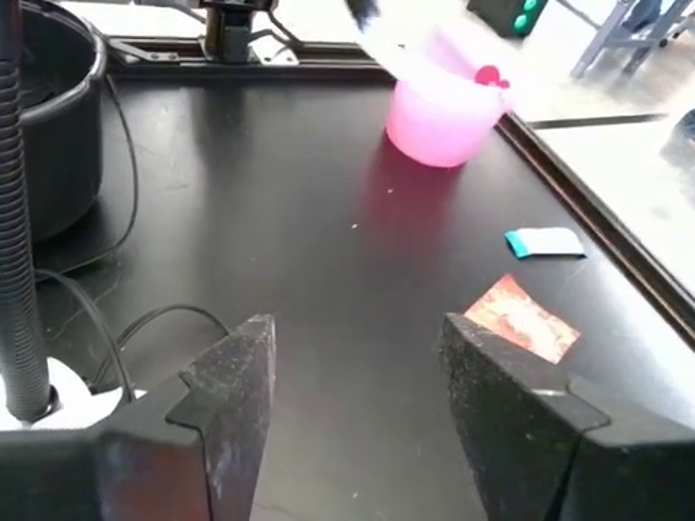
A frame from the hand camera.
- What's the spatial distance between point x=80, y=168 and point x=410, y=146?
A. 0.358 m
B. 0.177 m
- A
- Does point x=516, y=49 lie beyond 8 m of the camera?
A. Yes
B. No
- B
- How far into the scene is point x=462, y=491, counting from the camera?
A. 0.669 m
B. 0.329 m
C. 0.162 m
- B
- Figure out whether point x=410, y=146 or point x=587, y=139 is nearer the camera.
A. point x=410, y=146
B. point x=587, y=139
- A
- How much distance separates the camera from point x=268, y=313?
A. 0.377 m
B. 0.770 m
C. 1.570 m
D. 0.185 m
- A
